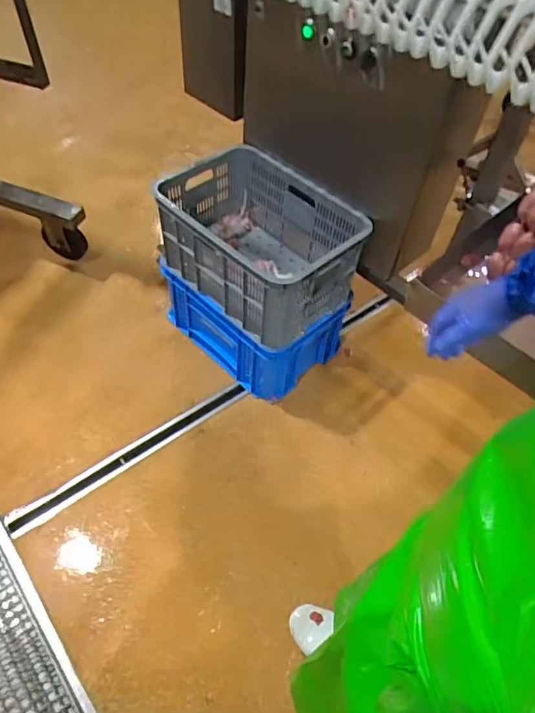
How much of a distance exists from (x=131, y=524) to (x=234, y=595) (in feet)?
1.039

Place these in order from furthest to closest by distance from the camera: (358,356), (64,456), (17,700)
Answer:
(358,356) → (64,456) → (17,700)

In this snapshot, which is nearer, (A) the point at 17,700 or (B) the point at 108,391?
(A) the point at 17,700

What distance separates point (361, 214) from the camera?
133.0 cm

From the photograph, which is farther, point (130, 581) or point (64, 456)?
point (64, 456)

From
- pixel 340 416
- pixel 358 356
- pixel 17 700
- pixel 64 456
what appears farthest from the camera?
pixel 358 356

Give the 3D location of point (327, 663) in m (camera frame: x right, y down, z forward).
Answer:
(0.087, 0.443, 0.739)

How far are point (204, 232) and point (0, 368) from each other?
32.02 inches

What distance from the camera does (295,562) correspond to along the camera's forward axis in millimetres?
1290

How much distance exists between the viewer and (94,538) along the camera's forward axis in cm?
128.1

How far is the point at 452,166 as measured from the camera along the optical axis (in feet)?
4.120

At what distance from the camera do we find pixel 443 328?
664 mm

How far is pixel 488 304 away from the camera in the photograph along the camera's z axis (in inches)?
24.33

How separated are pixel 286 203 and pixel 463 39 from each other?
29.34 inches

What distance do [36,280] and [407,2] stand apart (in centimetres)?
141.0

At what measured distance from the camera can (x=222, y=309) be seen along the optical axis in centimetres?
141.9

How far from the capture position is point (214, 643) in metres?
1.165

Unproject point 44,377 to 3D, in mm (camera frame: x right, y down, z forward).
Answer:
(-685, 65, 1582)

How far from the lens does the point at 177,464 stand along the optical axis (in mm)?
1410

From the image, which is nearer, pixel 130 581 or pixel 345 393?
pixel 130 581

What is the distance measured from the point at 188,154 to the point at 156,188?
111.4 cm

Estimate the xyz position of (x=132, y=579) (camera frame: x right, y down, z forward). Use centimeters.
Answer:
(-32.3, 53.2, 122.0)

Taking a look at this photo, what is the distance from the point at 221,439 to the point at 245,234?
2.069ft
